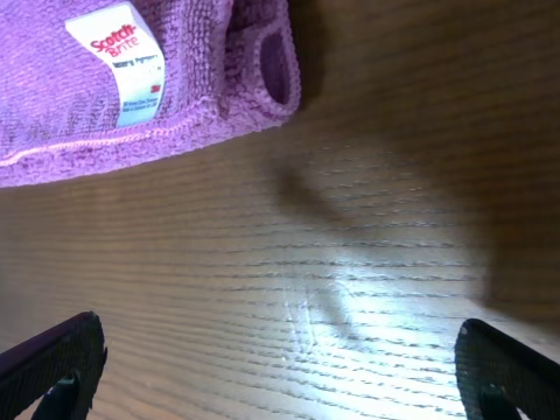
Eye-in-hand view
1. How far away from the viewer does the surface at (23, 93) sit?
Approximately 16.2 centimetres.
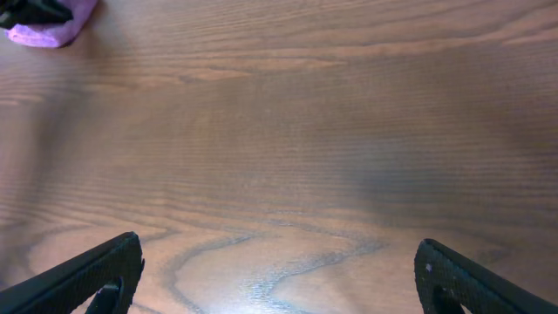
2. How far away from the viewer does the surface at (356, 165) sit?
Approximately 25.5 centimetres.
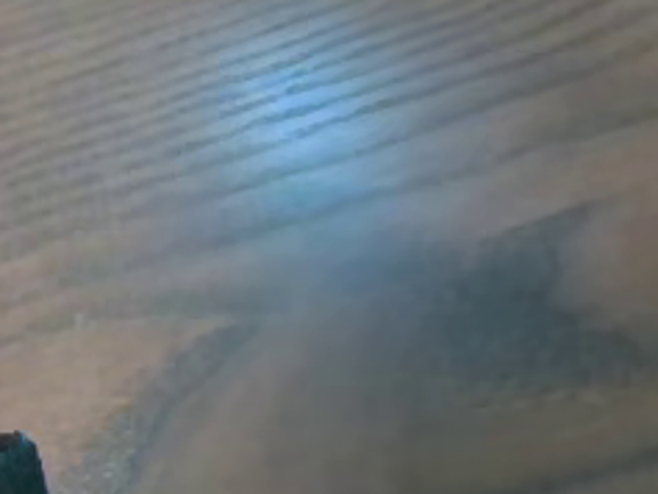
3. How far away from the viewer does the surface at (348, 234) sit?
Approximately 20.3 centimetres.
